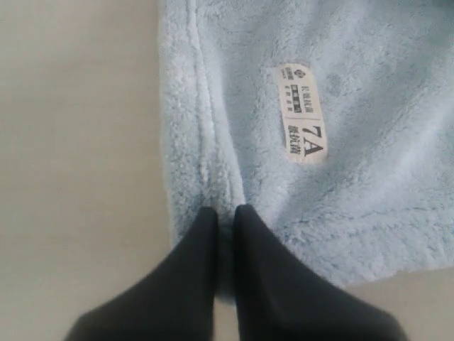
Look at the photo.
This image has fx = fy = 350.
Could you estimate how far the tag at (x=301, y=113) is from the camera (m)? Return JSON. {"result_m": 0.185}
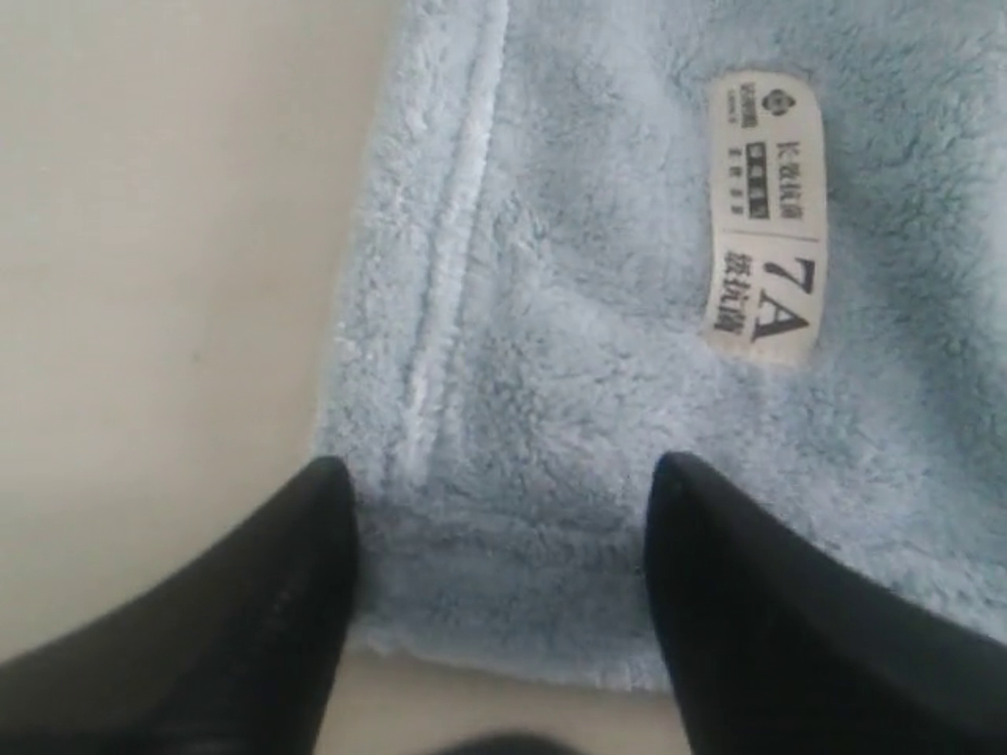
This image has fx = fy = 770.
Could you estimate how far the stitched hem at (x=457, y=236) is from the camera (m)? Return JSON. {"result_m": 0.138}
